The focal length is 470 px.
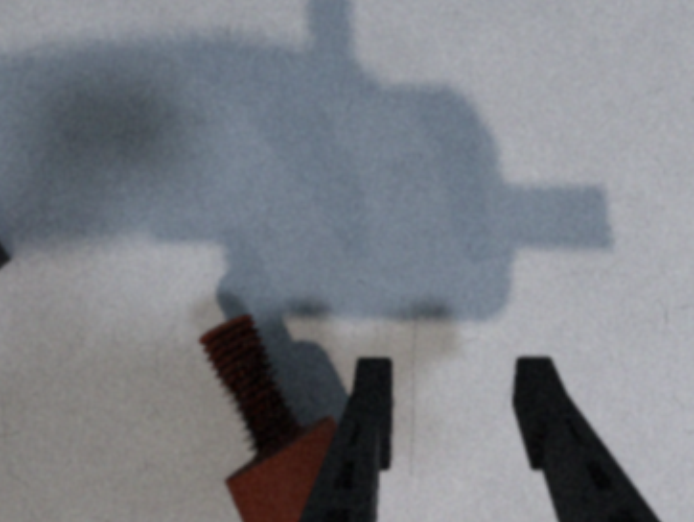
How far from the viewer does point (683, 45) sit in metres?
0.137

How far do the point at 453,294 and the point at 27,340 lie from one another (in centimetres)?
13.5

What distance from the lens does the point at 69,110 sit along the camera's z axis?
17.0cm

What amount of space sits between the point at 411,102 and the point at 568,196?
59 mm

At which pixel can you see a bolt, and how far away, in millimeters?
(290, 469), 115 millimeters

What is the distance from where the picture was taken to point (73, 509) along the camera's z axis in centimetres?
15.4

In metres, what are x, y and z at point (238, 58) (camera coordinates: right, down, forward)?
(-0.037, -0.070, 0.162)

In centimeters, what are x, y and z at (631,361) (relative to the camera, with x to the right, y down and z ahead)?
(8.3, 2.9, 13.1)

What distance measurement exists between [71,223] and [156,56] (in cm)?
6.4

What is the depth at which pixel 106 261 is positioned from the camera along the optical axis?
162 mm

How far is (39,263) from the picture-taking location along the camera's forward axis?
16.5 centimetres

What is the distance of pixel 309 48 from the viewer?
15.8 cm

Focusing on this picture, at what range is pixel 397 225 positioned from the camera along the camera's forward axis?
147 millimetres

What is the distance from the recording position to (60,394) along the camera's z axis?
15.9cm
